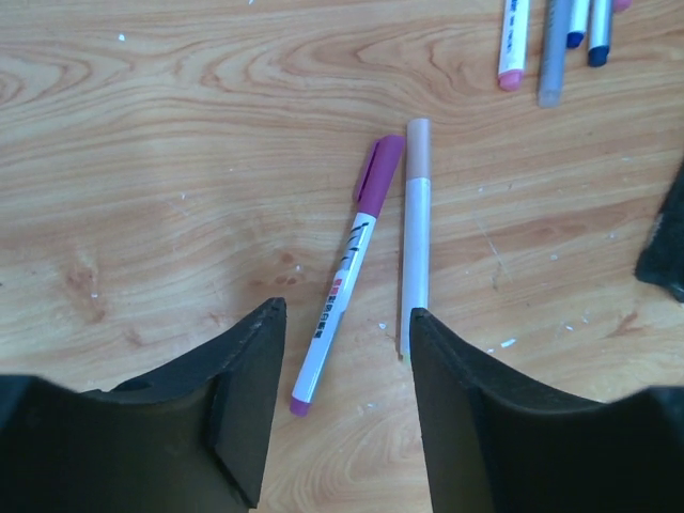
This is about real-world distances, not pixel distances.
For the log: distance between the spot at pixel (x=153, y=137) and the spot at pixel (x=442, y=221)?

14.7cm

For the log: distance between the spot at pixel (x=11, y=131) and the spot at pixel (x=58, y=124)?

1.9cm

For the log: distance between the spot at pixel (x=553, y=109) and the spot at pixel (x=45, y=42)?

25.6cm

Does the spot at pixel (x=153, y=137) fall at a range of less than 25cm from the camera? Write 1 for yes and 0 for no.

1

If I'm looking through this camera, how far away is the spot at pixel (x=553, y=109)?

23.2cm

